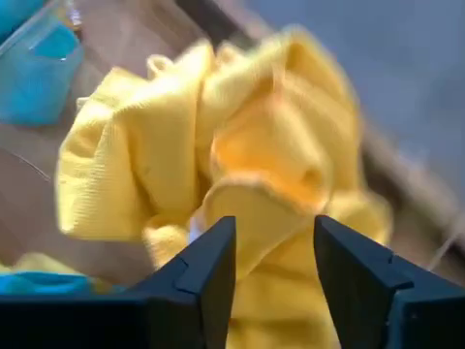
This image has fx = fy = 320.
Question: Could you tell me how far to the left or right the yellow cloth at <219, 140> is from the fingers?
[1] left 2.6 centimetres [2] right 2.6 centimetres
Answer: [1] left 2.6 centimetres

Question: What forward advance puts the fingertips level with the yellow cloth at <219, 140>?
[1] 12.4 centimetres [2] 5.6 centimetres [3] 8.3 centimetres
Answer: [2] 5.6 centimetres

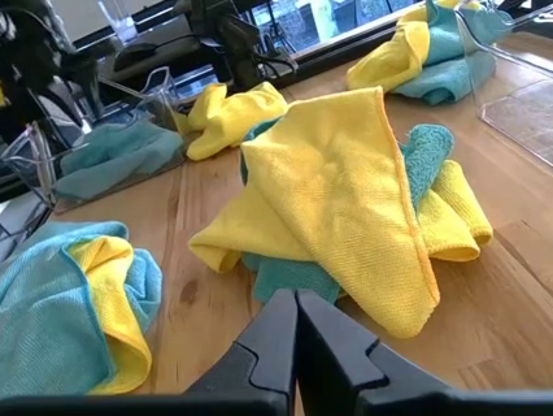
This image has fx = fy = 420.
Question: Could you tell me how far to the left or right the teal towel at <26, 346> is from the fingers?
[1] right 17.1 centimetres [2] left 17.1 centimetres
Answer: [2] left 17.1 centimetres

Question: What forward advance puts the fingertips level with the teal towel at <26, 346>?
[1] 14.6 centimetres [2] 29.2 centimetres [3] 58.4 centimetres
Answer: [1] 14.6 centimetres

